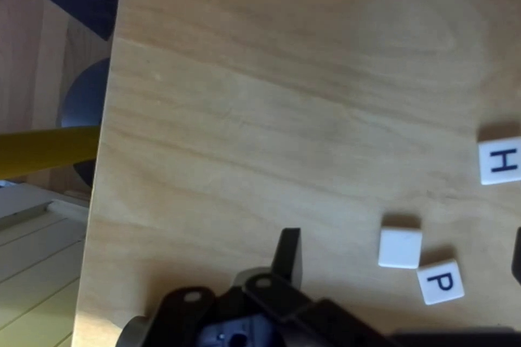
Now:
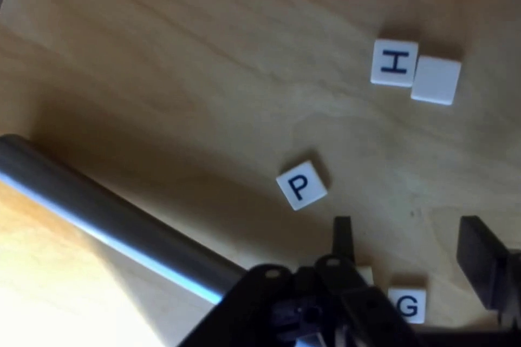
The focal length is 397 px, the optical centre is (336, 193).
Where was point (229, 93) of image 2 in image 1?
[337, 225]
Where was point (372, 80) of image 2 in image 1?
[483, 182]
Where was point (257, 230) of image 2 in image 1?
hidden
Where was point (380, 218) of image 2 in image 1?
[512, 305]
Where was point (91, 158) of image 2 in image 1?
hidden
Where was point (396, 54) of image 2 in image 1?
[503, 153]
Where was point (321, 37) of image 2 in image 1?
[421, 152]
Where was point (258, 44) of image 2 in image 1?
[358, 173]
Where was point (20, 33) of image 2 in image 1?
[116, 218]
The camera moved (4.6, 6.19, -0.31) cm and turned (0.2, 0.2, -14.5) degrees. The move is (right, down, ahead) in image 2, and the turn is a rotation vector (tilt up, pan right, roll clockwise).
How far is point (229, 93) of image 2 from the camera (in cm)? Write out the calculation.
Match in image 1: (337, 225)
Lens distortion: small
Corrected for the turn = (337, 225) rotated by (-0.2, -0.2, 14.5) degrees = (327, 225)
Shift in y = 225 - 93 = 132 px
Pixels from centre = 225 - 193 = 32 px
Depth = (focal length · move down - pixels from centre · move ahead) / shift = (397 · 6.19 - 32 · (-0.31)) / 132 = (2457.43 - (-9.92)) / 132 = 2467.35 / 132 = 18.7 cm
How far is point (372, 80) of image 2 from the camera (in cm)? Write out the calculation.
Match in image 1: (483, 182)
Lens distortion: small
Corrected for the turn = (483, 182) rotated by (-0.2, -0.2, 14.5) degrees = (479, 220)
Shift in y = 220 - 80 = 140 px
Pixels from centre = 220 - 193 = 27 px
Depth = (focal length · move down - pixels from centre · move ahead) / shift = (397 · 6.19 - 27 · (-0.31)) / 140 = (2457.43 - (-8.37)) / 140 = 2465.8 / 140 = 17.6 cm
